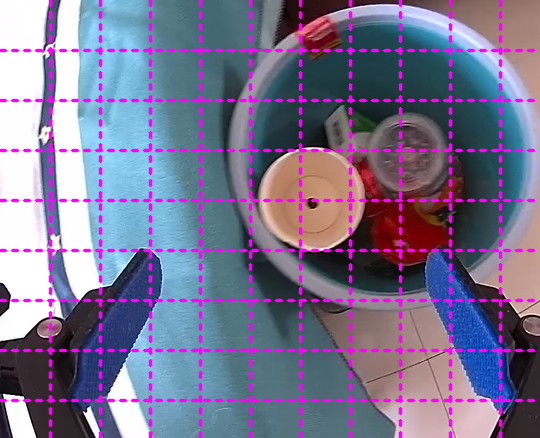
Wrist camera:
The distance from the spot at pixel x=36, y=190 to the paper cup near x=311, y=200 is 0.214 m.
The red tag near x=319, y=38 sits 0.266 m from the camera.
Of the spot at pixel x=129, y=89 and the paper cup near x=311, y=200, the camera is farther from the paper cup near x=311, y=200.
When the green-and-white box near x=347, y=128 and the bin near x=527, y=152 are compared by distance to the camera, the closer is the bin.
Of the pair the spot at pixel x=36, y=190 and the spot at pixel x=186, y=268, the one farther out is the spot at pixel x=36, y=190.
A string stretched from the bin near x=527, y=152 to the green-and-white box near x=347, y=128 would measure 0.187 m.
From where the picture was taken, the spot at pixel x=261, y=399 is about 0.190 m away.
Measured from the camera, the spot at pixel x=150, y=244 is 0.211 m away.
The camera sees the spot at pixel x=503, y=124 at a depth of 0.242 m.
